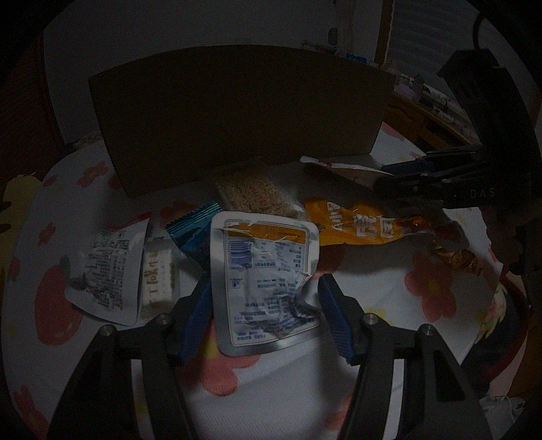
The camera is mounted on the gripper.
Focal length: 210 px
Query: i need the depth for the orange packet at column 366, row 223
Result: 144 mm
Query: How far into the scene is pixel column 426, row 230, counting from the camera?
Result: 147 mm
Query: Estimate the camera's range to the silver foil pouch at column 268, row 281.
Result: 111 mm
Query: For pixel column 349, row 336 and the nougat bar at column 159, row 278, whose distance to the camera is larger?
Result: the nougat bar at column 159, row 278
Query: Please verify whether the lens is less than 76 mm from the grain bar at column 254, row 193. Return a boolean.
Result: false
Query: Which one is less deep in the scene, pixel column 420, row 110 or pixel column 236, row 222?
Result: pixel column 236, row 222
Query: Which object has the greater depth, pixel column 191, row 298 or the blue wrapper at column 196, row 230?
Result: the blue wrapper at column 196, row 230
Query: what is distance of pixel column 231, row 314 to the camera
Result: 104 mm
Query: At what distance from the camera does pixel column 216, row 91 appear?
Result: 129 mm
